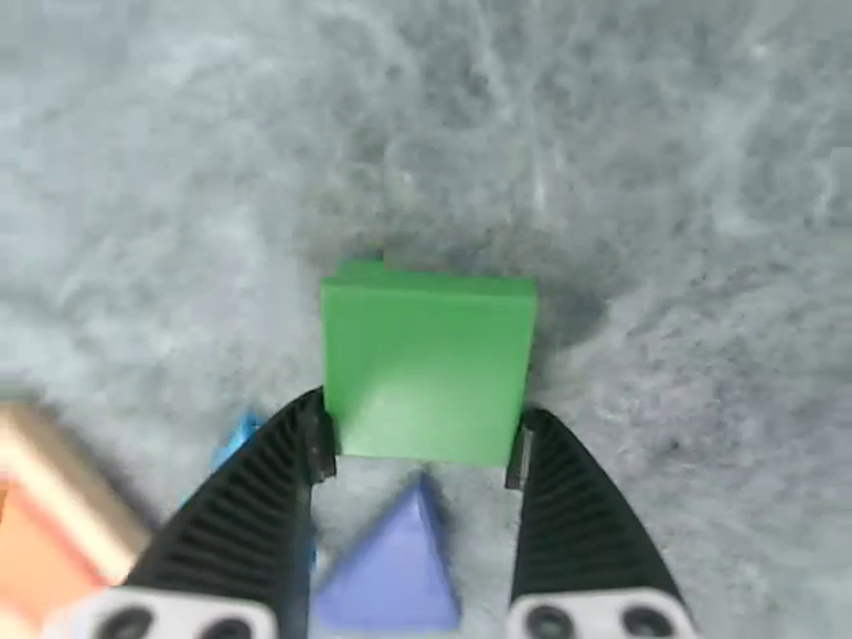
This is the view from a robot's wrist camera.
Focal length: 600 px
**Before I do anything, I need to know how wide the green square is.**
1.5 inches.

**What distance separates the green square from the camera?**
4.3 inches.

